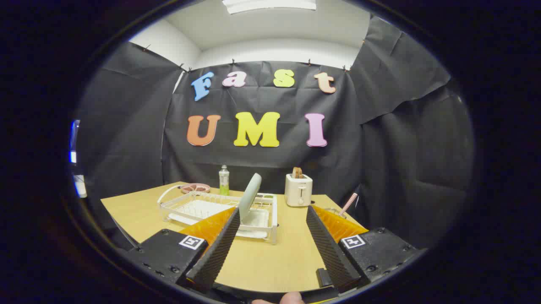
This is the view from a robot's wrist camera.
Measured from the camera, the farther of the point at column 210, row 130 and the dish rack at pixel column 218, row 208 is the point at column 210, row 130.
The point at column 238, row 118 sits 100.7 cm from the camera.
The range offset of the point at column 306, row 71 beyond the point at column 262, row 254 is 81.3 cm.
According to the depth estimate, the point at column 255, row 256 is 23.1 cm from the camera.
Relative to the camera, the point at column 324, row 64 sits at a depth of 107.3 cm.
